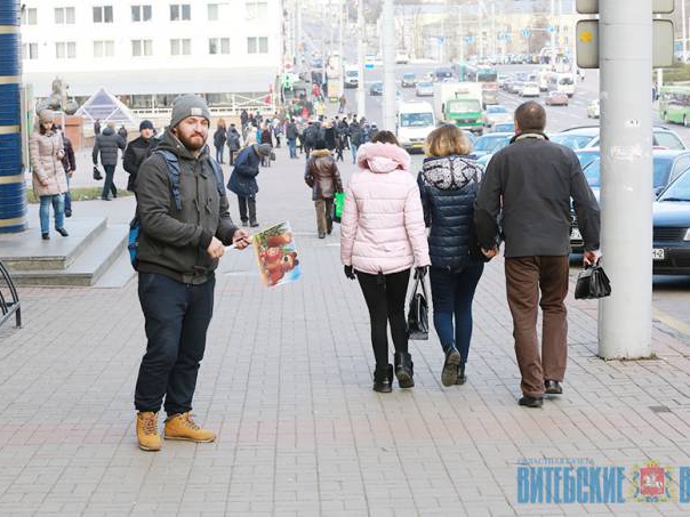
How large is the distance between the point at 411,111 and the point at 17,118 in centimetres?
4612

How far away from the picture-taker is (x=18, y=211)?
1833 centimetres

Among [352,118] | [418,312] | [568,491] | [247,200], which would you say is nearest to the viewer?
[568,491]

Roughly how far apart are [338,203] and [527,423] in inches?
491

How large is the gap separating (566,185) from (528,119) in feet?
1.57

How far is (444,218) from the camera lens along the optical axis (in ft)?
29.5

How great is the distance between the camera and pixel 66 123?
195 ft

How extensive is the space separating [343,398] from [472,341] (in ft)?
8.21

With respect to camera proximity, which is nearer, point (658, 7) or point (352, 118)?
point (658, 7)

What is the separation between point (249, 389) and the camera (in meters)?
9.25

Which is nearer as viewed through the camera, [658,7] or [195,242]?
[195,242]

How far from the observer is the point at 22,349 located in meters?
11.0

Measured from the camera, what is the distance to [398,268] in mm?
8880

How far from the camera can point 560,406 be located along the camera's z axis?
28.1ft

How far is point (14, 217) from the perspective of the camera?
18.3 metres

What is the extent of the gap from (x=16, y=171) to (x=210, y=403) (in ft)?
33.4

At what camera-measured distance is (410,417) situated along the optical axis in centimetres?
830

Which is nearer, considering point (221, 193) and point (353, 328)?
point (221, 193)

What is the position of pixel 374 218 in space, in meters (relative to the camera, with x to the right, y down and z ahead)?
(0.18, -0.25, 8.87)

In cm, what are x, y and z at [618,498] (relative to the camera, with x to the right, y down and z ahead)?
(126, 111, 647)

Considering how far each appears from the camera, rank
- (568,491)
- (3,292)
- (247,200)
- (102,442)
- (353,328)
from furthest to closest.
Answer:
1. (247,200)
2. (3,292)
3. (353,328)
4. (102,442)
5. (568,491)

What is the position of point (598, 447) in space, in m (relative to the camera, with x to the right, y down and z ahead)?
(1.34, 1.01, 7.45)

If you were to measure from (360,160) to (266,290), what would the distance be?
611 centimetres
